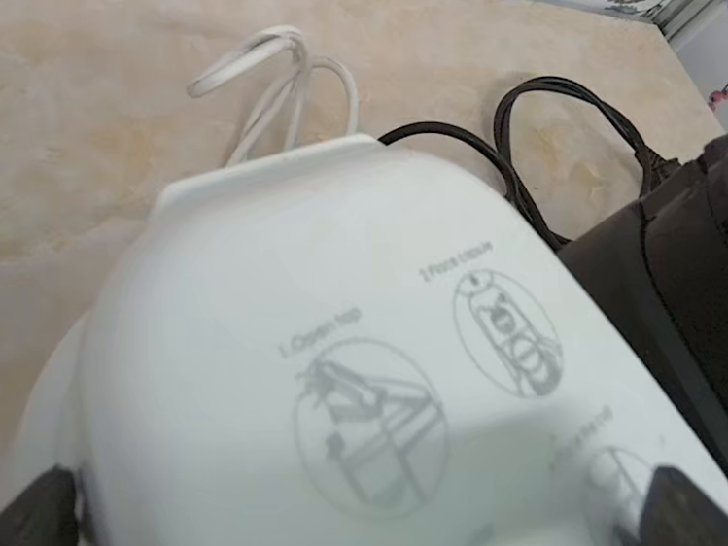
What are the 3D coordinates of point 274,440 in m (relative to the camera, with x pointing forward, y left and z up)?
(0.091, 0.012, -0.020)

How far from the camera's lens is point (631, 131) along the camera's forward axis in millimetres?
566

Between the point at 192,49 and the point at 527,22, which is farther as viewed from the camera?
the point at 527,22

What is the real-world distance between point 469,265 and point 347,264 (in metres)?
0.02

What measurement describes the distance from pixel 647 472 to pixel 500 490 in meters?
0.03

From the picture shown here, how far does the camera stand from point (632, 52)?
0.72 meters

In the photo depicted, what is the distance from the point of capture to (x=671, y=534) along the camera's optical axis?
9.6 centimetres

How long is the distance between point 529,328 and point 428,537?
37mm

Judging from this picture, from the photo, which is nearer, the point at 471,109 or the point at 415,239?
the point at 415,239

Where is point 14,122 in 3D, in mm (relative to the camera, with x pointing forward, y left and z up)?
(338, 185, 75)

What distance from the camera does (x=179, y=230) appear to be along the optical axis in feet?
0.34

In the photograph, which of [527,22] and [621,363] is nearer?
[621,363]

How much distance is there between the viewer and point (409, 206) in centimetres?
11.8

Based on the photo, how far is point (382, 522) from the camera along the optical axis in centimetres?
9.1

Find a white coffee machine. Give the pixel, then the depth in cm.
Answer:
[348, 378], 9.8 cm

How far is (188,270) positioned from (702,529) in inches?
2.97

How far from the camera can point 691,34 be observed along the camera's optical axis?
830mm

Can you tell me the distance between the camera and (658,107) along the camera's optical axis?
69.2cm
